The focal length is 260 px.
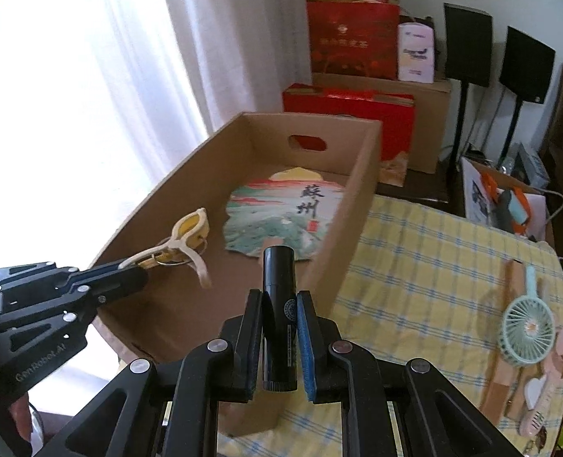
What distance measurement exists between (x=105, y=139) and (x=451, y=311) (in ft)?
1.783

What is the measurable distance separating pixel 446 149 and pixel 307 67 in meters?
0.717

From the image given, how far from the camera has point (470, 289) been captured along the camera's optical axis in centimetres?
25.4

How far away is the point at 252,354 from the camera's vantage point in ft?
0.247

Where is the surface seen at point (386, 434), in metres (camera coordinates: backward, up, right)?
(-0.040, -0.047, 0.024)

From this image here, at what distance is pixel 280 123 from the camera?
397 mm

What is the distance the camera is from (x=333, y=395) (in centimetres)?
6.2

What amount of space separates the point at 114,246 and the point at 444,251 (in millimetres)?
423

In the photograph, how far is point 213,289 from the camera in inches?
12.33

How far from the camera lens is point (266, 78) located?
0.408 meters

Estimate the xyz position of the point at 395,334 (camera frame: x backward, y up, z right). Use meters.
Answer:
(-0.242, -0.115, 0.124)

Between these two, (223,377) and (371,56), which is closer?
(223,377)

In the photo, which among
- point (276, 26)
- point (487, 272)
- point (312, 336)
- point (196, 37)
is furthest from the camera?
point (276, 26)

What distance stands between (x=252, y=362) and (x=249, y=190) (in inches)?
14.68

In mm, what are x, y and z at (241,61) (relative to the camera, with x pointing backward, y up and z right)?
(-331, 259, -61)

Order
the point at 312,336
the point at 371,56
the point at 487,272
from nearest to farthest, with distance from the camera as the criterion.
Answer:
the point at 312,336, the point at 487,272, the point at 371,56

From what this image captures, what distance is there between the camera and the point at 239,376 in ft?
0.218

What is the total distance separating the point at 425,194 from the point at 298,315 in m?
0.657

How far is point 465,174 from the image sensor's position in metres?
0.541

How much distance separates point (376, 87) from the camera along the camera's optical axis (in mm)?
540

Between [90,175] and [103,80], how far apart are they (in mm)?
153

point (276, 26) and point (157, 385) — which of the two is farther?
point (276, 26)

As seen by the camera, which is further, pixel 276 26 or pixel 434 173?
pixel 434 173
